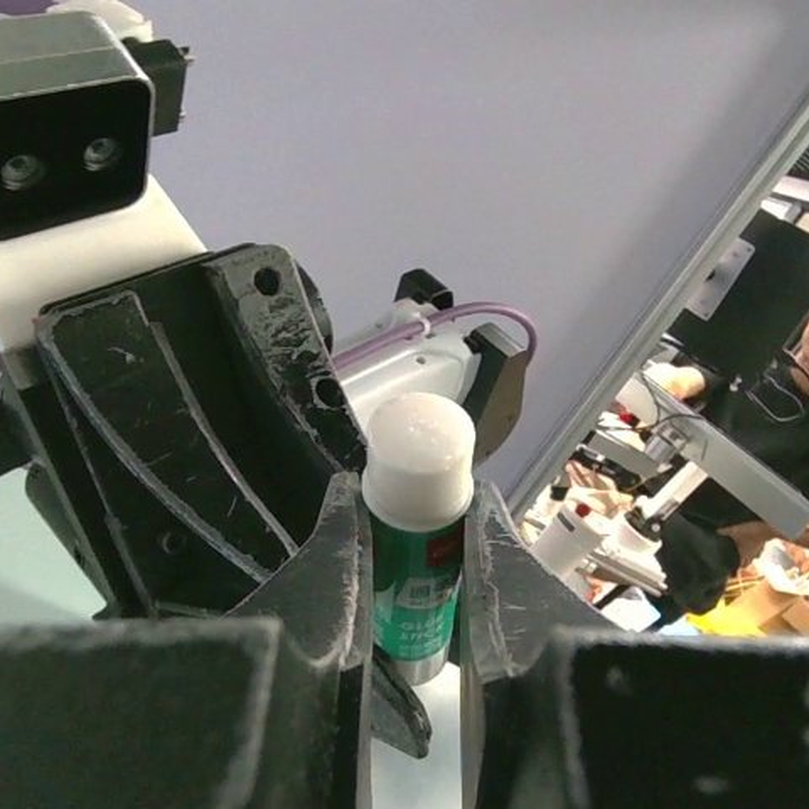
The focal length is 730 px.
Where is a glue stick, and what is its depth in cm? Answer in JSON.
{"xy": [418, 487], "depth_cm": 11.6}
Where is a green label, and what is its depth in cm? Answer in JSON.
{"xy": [413, 557], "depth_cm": 10.1}
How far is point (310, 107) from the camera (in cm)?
73.8
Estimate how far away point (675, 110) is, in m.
0.782
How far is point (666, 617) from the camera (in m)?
1.709
